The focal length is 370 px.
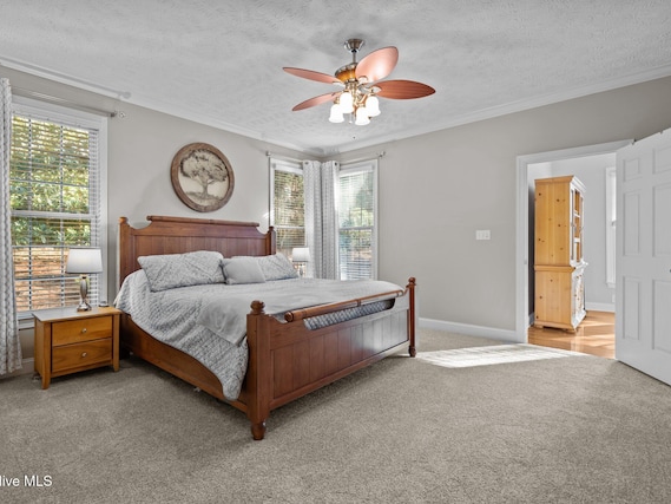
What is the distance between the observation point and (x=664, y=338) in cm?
291

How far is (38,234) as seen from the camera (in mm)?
3082

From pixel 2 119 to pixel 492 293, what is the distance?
484 cm

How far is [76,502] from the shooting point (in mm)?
1494

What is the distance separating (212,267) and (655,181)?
3824 millimetres

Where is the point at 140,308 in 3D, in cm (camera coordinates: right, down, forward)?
(-164, 48, 304)

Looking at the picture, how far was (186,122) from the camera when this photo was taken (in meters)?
4.11

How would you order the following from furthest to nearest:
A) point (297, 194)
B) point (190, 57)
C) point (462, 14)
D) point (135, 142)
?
point (297, 194)
point (135, 142)
point (190, 57)
point (462, 14)

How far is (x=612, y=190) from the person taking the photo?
612cm

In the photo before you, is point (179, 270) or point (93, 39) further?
point (179, 270)

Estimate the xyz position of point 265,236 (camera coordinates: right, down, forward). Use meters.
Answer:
(-0.92, -0.20, 4.80)

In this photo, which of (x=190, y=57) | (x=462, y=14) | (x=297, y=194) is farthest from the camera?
(x=297, y=194)

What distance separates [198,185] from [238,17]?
2.18 m

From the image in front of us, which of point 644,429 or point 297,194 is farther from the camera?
point 297,194

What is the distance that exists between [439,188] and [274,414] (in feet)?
11.3

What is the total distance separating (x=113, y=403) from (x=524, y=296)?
394 centimetres

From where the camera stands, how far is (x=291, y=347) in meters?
2.27

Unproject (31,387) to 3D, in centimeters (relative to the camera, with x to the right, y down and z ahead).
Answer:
(-228, 101, 267)

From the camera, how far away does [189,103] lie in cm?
384

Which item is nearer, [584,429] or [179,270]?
[584,429]

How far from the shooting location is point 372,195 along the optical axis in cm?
536

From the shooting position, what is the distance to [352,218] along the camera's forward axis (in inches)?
220

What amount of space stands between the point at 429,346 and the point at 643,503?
2363 millimetres
